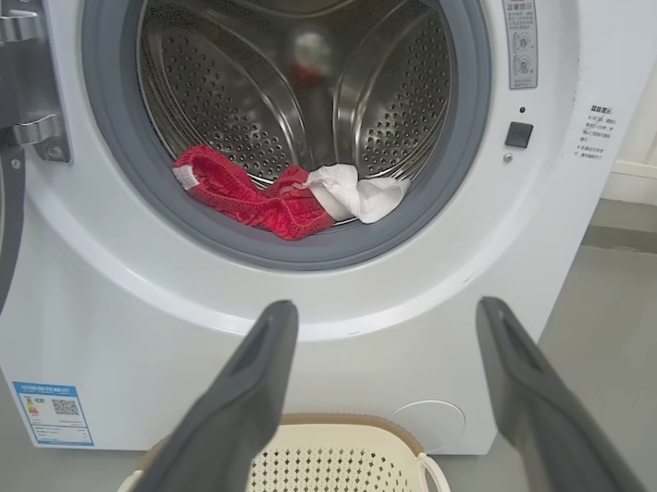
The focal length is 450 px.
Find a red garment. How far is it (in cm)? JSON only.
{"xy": [284, 210], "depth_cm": 48.9}
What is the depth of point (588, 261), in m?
1.31
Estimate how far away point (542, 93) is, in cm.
39.4
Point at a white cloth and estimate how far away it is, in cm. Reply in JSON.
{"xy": [362, 199], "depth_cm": 48.8}
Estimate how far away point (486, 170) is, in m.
0.43
